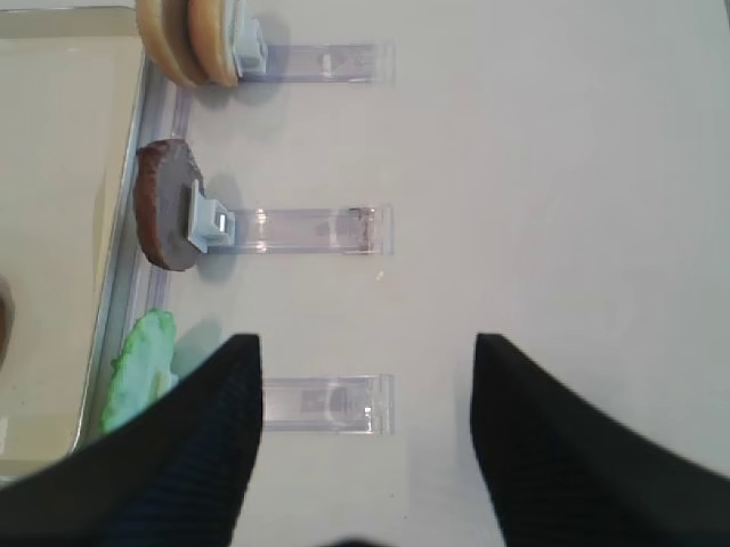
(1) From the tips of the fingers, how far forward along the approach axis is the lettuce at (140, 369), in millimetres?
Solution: Around 167 millimetres
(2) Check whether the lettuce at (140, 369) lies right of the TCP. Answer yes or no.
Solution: No
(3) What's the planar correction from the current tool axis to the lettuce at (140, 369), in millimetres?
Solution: 127 millimetres left, 108 millimetres down
